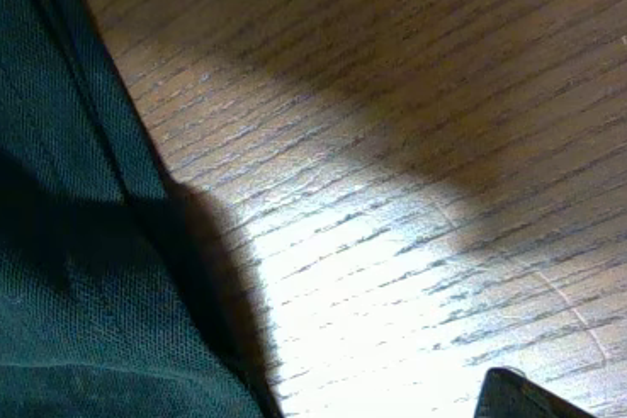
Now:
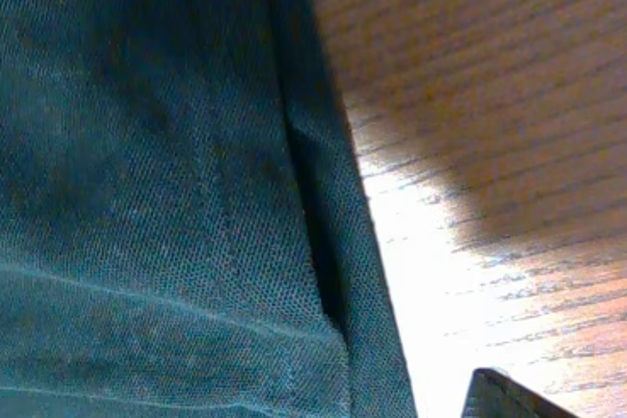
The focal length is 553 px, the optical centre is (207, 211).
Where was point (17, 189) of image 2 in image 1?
out of view
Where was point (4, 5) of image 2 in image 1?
out of view
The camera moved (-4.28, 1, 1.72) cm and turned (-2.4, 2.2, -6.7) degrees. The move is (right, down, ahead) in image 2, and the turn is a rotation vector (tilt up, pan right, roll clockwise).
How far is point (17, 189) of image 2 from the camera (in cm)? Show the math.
Match in image 1: out of view, so can't triangulate
Estimated depth ≈ 13.9 cm
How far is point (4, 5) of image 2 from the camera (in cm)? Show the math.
Match in image 1: out of view, so can't triangulate
Estimated depth ≈ 12.4 cm
